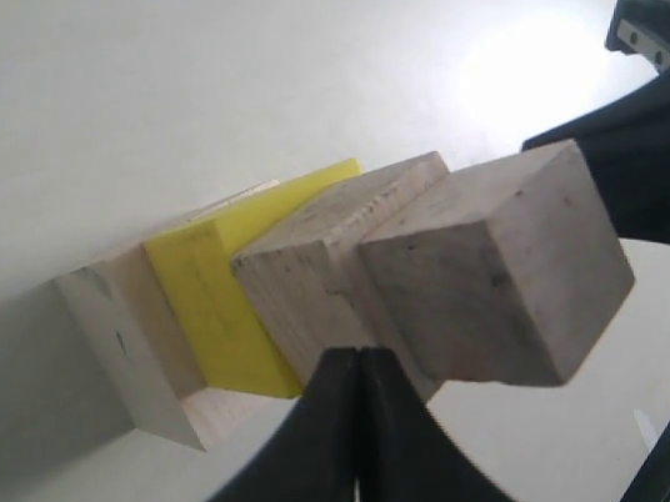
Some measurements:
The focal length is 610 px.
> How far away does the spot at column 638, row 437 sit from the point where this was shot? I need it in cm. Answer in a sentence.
In camera coordinates, the spot at column 638, row 437 has a depth of 54.5 cm.
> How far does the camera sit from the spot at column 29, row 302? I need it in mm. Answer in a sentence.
From the lens, the spot at column 29, row 302 is about 278 mm away.
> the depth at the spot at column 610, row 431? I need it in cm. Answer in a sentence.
The camera is separated from the spot at column 610, row 431 by 52.2 cm.
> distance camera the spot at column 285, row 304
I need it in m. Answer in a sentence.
Looking through the camera, the spot at column 285, row 304 is about 0.166 m away.
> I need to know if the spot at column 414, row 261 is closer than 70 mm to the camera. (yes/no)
No.
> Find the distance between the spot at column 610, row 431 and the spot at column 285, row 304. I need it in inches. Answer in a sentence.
Measured in 3D, the distance from the spot at column 610, row 431 to the spot at column 285, row 304 is 17.9 in.
